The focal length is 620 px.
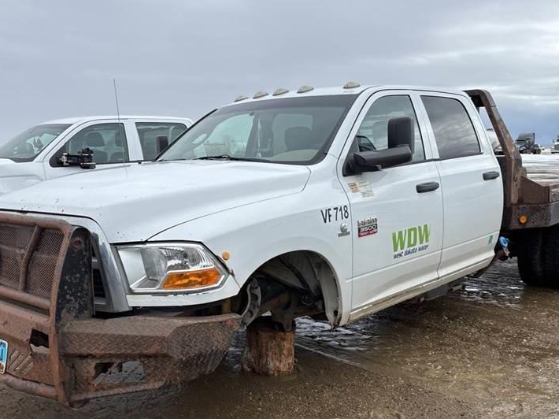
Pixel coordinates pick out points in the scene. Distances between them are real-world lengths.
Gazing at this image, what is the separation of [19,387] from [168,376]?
803 mm

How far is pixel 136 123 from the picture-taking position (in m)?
8.57

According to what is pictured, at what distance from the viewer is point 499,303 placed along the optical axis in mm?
6501

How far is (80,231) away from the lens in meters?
2.96

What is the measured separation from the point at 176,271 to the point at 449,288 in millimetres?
3116

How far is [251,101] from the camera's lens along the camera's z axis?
17.1 ft

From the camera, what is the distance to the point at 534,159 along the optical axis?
133 feet

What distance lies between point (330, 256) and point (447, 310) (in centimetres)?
292

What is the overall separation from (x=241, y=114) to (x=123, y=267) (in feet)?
7.70

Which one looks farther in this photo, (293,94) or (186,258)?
(293,94)

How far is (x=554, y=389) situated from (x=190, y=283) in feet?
9.01

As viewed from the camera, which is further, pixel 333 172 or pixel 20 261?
pixel 333 172

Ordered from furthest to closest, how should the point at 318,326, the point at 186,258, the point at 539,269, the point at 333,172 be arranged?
the point at 539,269 → the point at 318,326 → the point at 333,172 → the point at 186,258

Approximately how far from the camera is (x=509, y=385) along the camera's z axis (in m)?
4.29

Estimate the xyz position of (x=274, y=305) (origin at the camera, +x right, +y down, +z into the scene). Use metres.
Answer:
(-0.03, 0.60, 3.88)

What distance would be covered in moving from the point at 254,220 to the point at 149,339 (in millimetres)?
867

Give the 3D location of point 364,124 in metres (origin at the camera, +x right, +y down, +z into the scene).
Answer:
(0.60, -0.60, 4.46)

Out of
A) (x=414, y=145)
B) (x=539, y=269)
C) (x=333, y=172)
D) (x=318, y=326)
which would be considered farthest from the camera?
(x=539, y=269)

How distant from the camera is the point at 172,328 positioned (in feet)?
9.43

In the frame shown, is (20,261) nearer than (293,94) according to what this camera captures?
Yes

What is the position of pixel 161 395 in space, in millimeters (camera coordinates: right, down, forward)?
(-803, 1260, 4153)

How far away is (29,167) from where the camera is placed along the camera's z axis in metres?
7.59

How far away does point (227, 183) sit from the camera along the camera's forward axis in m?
3.48
